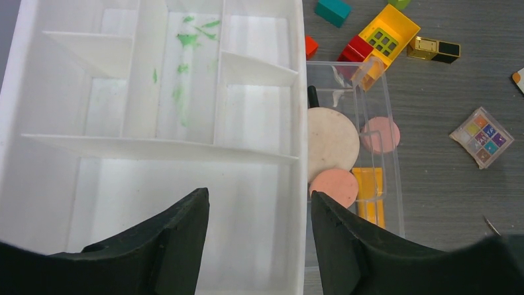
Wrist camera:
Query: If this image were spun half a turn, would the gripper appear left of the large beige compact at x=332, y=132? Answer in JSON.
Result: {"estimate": "no"}
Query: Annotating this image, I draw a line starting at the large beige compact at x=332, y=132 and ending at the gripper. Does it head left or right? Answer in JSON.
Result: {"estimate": "left"}
